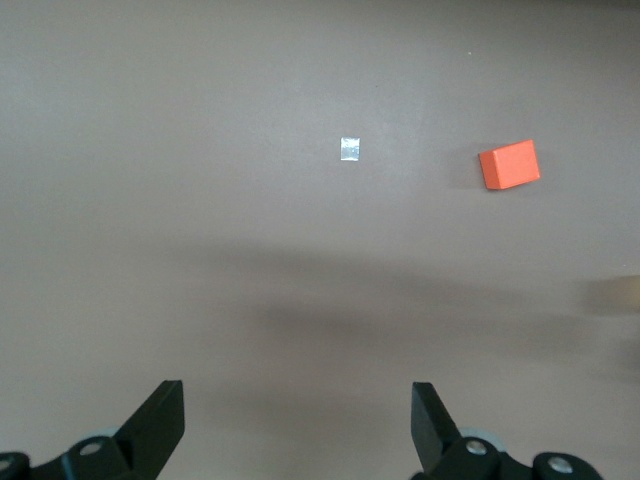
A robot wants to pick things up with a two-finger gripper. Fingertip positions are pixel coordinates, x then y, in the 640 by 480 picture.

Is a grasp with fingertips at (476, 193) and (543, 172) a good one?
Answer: Yes

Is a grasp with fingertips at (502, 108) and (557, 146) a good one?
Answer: No

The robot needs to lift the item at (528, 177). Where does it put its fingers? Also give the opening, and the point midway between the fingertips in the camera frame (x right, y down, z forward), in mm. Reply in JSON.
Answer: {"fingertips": [[477, 148], [533, 183]], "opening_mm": 87, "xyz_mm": [236, -102, 500]}

